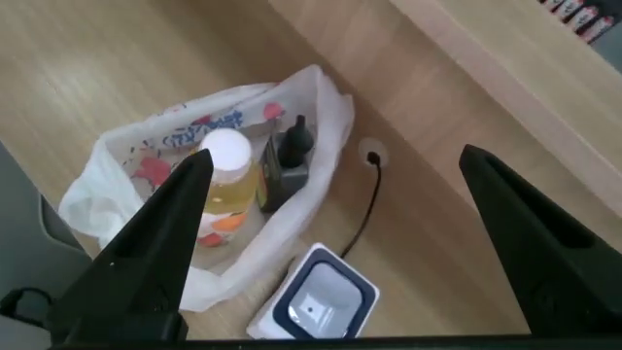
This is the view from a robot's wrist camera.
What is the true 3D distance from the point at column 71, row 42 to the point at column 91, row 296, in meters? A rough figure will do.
about 0.48 m
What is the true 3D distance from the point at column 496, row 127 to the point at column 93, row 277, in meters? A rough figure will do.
about 0.43 m
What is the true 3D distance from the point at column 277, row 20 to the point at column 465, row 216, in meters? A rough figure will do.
about 0.45 m
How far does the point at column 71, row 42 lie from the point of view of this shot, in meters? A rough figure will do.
about 0.41 m
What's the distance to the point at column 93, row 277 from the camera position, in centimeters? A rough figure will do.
about 7 cm
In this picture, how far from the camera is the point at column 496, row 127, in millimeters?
about 391 mm
